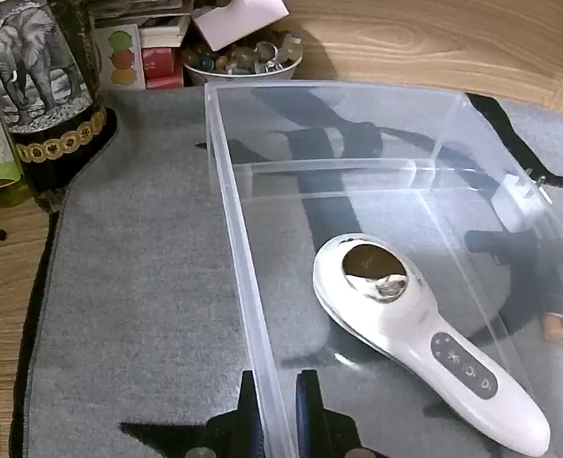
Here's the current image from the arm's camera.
Need depth of the point at (457, 201) from the camera. Reply in plain English.

Looks like 9.6 inches.

Where along the depth axis is the point at (143, 113), counting from the camera? Reply in plain English.

It's roughly 10.8 inches from the lens.

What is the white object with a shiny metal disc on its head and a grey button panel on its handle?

A handheld beauty or massage device.

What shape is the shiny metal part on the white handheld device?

The shiny metal part is round.

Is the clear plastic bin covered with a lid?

No, the bin is open at the top.

